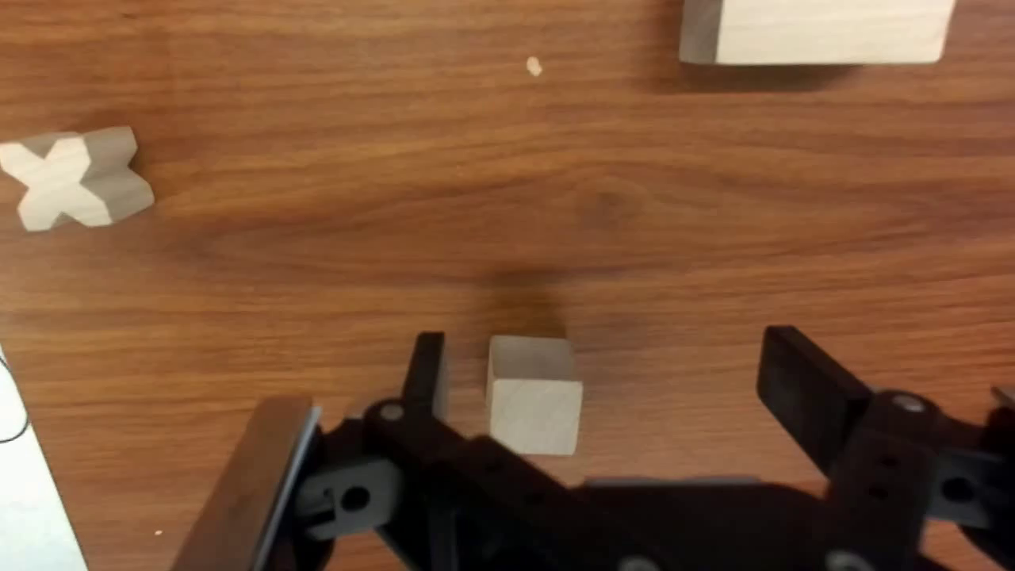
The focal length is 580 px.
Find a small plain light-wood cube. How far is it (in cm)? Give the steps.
Location: (536, 416)
Opposite edges: (486, 393), (582, 398)
Span in pixels = √((582 − 486)² + (398 − 393)²) = 96 px
Actual span ≈ 3.0 cm
Depth = focal length × actual span / span in pixels = 580 × 3.0 / 96 = 18.1 cm
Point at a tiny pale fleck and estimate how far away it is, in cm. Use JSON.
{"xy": [534, 67], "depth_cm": 17.6}
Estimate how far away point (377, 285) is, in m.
0.20
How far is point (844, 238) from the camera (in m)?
0.20
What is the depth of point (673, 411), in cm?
22.2
